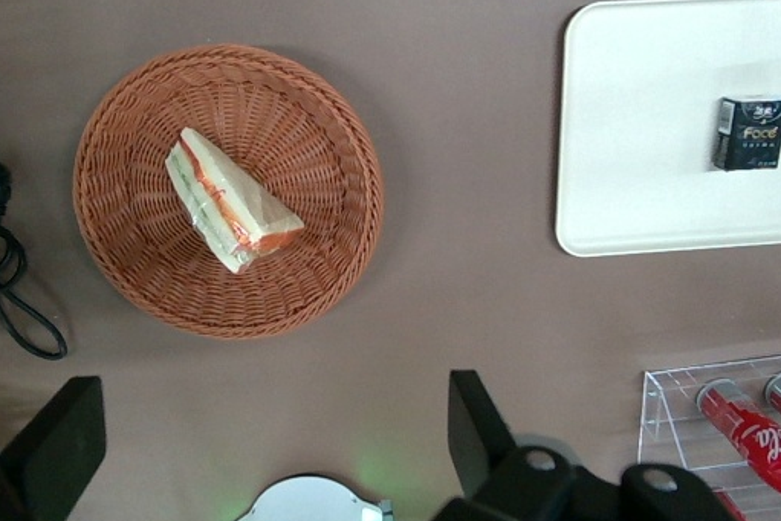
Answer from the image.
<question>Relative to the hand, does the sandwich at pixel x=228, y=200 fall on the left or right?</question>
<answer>I'd say left.</answer>
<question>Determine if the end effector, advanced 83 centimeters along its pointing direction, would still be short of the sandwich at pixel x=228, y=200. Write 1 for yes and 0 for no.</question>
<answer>0</answer>
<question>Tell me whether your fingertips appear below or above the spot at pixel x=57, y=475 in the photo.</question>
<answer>The fingertips appear above the spot at pixel x=57, y=475 in the photo.</answer>
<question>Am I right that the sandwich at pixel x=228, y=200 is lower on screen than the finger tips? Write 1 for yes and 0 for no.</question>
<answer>0.</answer>
